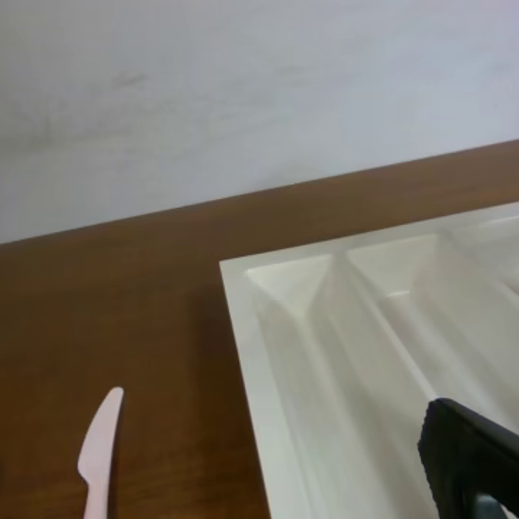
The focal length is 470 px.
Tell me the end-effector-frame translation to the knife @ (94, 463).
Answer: 6.9 centimetres left, 17.6 centimetres down and 14.0 centimetres forward in the gripper frame.
